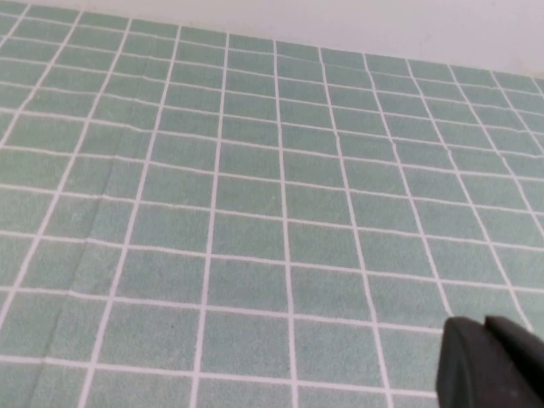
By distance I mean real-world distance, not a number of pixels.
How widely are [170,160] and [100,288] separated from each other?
0.424ft

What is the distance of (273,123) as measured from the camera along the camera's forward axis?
1.502ft

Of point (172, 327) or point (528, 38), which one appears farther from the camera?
point (528, 38)

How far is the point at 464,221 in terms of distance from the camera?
40.2 cm

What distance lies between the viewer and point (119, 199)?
13.76 inches

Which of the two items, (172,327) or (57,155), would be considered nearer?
(172,327)

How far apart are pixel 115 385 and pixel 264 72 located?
0.355 meters

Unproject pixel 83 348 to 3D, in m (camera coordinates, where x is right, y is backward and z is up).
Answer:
(-0.093, -0.262, -0.072)

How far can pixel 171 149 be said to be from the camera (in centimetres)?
40.3

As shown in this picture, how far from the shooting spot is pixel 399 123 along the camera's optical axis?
49.5cm

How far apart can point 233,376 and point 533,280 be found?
0.225 m

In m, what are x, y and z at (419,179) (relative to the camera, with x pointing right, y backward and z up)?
(0.119, -0.432, 0.020)

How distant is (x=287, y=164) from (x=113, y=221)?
0.479 ft

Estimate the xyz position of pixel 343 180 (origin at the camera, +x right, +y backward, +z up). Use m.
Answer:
(0.056, -0.414, 0.018)

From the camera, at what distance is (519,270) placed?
372 millimetres

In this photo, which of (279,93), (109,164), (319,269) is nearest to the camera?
(319,269)

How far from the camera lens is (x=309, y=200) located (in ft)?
1.273

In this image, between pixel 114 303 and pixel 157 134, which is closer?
pixel 114 303

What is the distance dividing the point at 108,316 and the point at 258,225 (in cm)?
11.9

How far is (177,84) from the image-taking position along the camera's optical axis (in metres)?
0.476

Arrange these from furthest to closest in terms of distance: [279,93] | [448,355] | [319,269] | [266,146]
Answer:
[279,93], [266,146], [319,269], [448,355]

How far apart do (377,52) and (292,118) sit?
19.2cm

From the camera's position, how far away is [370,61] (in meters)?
0.584
